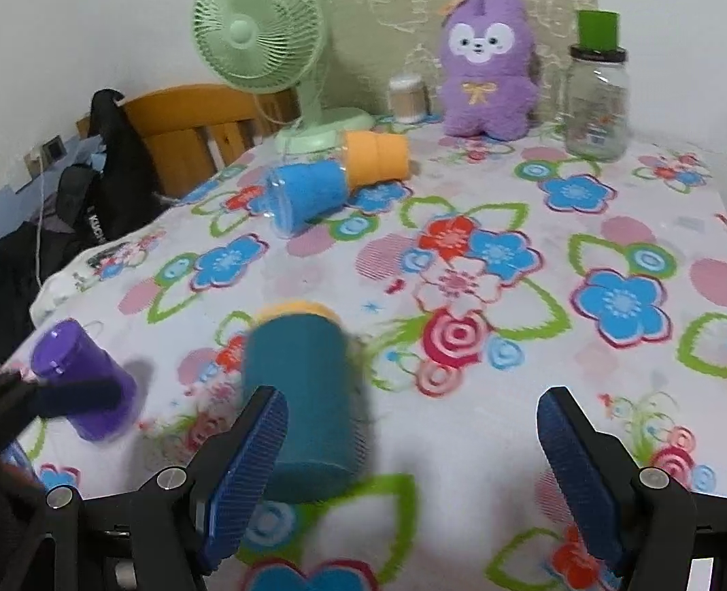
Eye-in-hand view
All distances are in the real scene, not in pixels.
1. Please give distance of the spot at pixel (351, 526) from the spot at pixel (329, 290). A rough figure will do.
Approx. 20 centimeters.
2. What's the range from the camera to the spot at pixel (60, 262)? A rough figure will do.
Approx. 88 centimeters.
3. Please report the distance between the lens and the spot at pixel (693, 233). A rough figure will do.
Approx. 30 centimeters.
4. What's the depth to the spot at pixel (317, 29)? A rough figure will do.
Approx. 48 centimeters.
